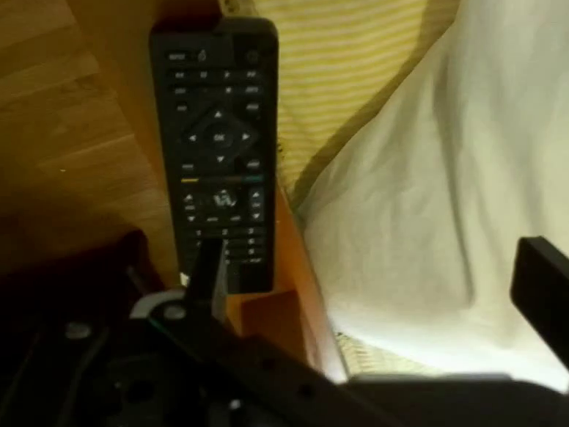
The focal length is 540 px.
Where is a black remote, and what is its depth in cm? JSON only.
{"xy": [215, 58], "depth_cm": 23.1}
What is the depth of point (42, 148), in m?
1.388
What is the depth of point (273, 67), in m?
0.234
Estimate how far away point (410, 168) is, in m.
0.346
